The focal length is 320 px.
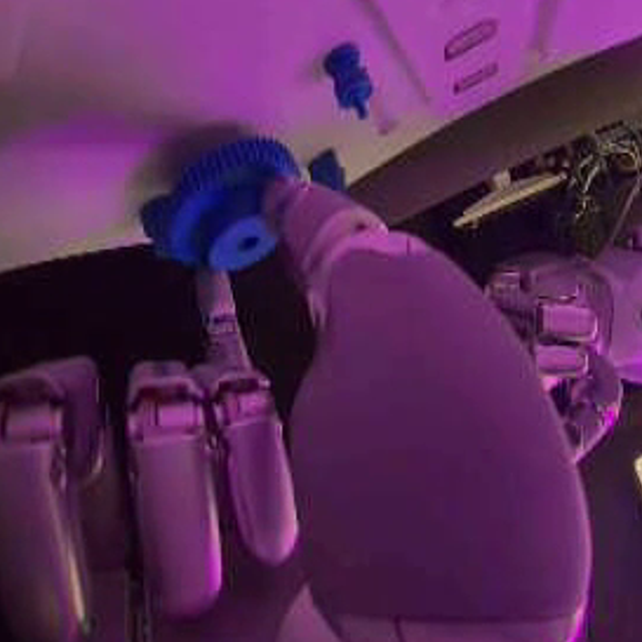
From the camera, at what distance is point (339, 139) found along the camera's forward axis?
0.175 metres

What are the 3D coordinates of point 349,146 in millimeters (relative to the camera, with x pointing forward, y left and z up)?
(190, -19, 89)

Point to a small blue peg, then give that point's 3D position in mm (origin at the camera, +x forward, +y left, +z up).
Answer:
[351,76], at (101, -12, 70)

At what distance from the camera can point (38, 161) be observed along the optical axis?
70mm

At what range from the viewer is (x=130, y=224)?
0.147 metres

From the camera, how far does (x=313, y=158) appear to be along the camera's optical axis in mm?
187

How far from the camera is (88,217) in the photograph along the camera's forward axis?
0.388 feet

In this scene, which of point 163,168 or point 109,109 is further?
point 163,168

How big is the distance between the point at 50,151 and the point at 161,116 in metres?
0.038

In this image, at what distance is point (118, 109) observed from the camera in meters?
0.075

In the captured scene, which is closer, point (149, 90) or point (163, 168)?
point (149, 90)

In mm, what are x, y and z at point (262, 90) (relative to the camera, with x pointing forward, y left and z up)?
(104, 21, 68)

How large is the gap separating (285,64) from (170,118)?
4.2 centimetres

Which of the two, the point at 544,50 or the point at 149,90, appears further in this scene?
the point at 544,50

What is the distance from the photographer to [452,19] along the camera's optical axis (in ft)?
0.302

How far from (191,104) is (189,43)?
0.087ft

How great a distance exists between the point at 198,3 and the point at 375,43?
6.8 centimetres

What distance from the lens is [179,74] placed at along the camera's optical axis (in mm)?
76
